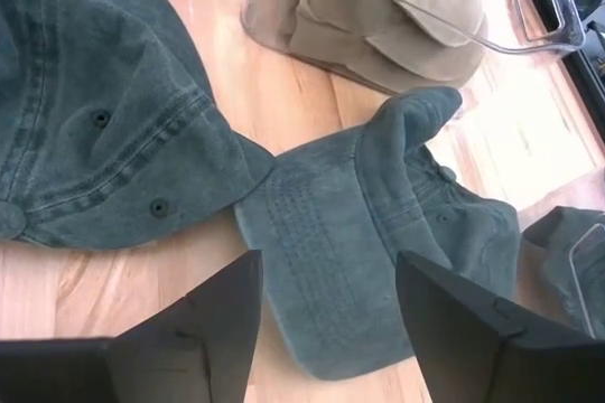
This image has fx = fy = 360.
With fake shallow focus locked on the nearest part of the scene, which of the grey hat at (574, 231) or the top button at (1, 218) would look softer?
the grey hat
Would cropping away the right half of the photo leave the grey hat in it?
no
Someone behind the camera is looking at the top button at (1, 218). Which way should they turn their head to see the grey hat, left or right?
right
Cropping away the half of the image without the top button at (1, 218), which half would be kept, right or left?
left
